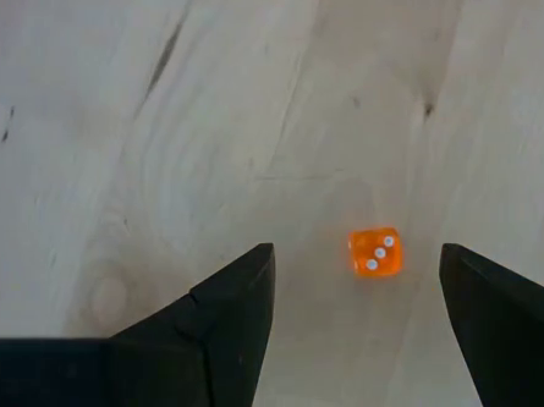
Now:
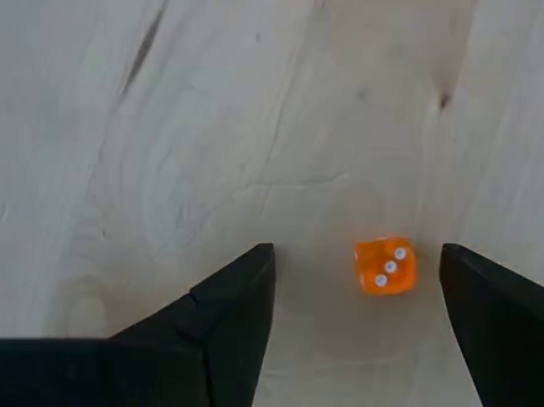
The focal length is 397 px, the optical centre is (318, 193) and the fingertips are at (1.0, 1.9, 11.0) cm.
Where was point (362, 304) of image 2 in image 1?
[355, 286]
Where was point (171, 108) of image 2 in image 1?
[188, 110]
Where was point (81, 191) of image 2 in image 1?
[105, 184]
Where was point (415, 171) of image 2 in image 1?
[403, 170]
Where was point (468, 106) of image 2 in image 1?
[449, 114]
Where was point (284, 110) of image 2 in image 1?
[288, 114]
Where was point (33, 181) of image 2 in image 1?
[61, 174]
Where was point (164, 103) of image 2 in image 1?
[181, 106]
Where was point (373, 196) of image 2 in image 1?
[366, 191]
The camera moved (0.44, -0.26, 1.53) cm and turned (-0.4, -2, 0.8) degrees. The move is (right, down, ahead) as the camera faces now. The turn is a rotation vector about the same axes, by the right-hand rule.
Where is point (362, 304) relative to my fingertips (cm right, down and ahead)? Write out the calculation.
In image 1: (355, 286)
Lens distortion: small
Without the rotation = (355, 286) rotated by (0.4, 2, -0.8) degrees = (370, 283)
Disparity in y = 283 − 304 = -21 px
Pixels from centre = 283 − 193 = 90 px
Depth = (focal length × move down − pixels from centre × move ahead) ÷ disparity = (397 × (-0.26) − 90 × 1.53) ÷ (-21) = (-103.22 − 137.7) ÷ (-21) = -240.92 ÷ (-21) = 11.5 cm
Right of the camera = (x − centre x) × depth ÷ focal length = (362 − 318) × 11.5 ÷ 397 = 1.3 cm
Down from the camera = (y − centre y) × depth ÷ focal length = (304 − 193) × 11.5 ÷ 397 = 3.2 cm
From the fingertips = (right, down, depth) − fingertips = (1.3, 3.2, 11.5) − (1.0, 1.9, 11.0) = (0.3, 1.3, 0.5) cm
Between the fingers? maybe
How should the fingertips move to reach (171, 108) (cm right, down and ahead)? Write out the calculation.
In image 1: (188, 110)
Lens distortion: small
Without the rotation = (188, 110) rotated by (0.4, 2, -0.8) degrees = (202, 110)
Disparity in x = 202 − 171 = 31 px
Pixels from centre = 202 − 318 = -116 px
Depth = (focal length × move right − pixels from centre × move ahead) ÷ disparity = (397 × 0.44 − (-116) × 1.53) ÷ 31 = (174.68 − (-177.48)) ÷ 31 = 352.16 ÷ 31 = 11.4 cm
Right of the camera = (x − centre x) × depth ÷ focal length = (171 − 318) × 11.4 ÷ 397 = -4.2 cm
Down from the camera = (y − centre y) × depth ÷ focal length = (108 − 193) × 11.4 ÷ 397 = -2.4 cm
From the fingertips = (right, down, depth) − fingertips = (-4.2, -2.4, 11.4) − (1.0, 1.9, 11.0) = (-5.2, -4.3, 0.4) cm
Between the fingers? no
